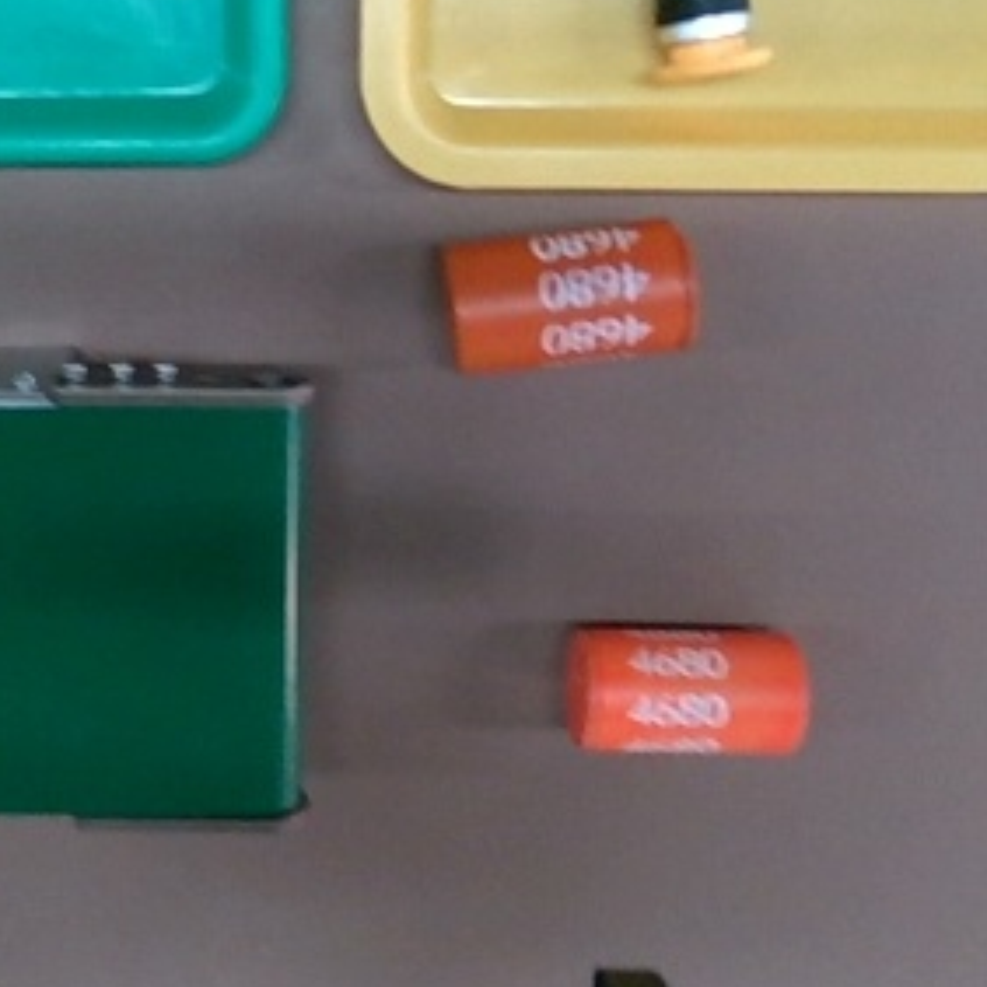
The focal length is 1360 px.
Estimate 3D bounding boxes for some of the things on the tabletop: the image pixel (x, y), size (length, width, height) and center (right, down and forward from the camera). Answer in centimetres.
- orange cylinder: [628, 687], [8.5, 4.0, 4.3], [6.9, 6.9, 52.7] cm

